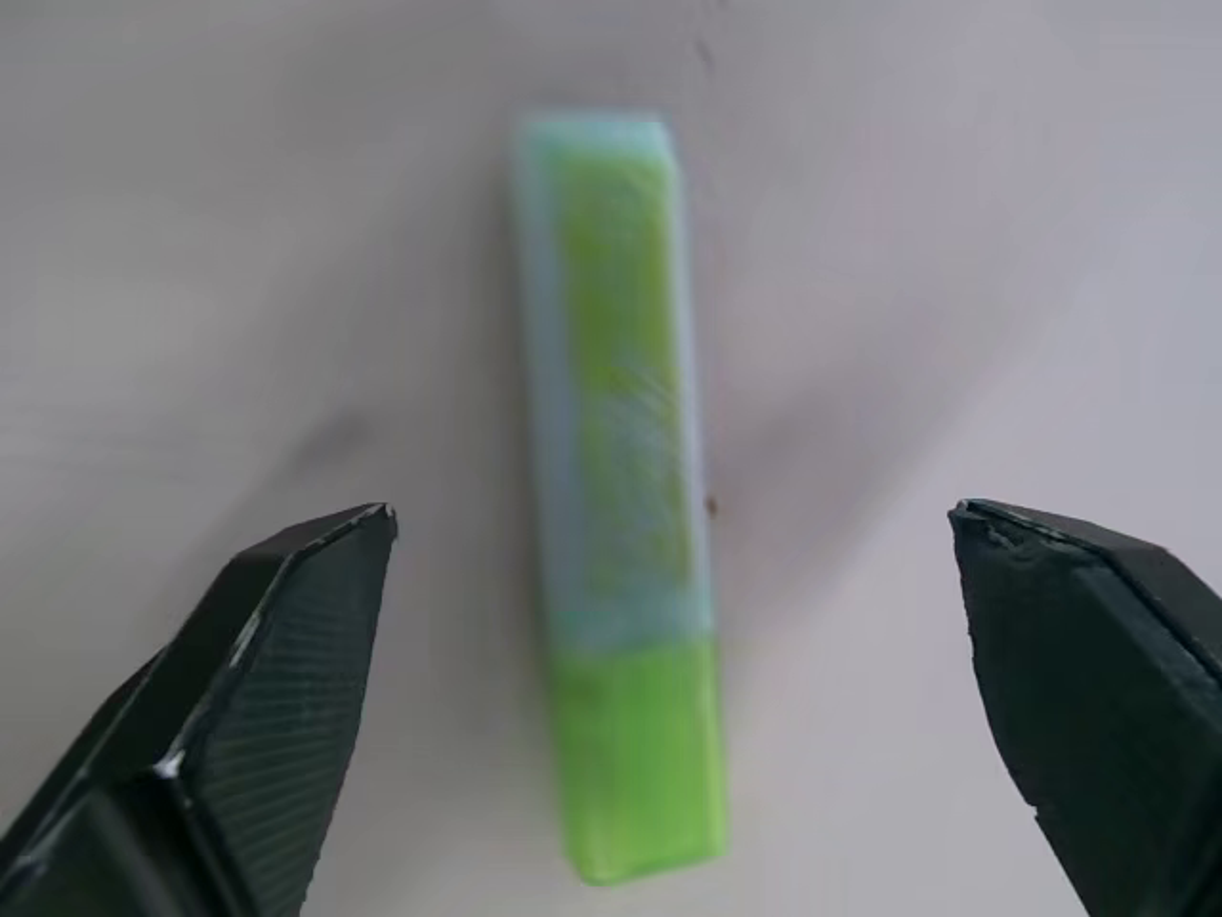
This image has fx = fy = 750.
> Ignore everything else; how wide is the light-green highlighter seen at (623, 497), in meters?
About 0.024 m, judging by the image.
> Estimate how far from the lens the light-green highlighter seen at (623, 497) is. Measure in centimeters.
Approximately 10.5 cm.
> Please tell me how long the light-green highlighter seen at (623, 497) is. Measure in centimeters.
It's 10.8 cm long.
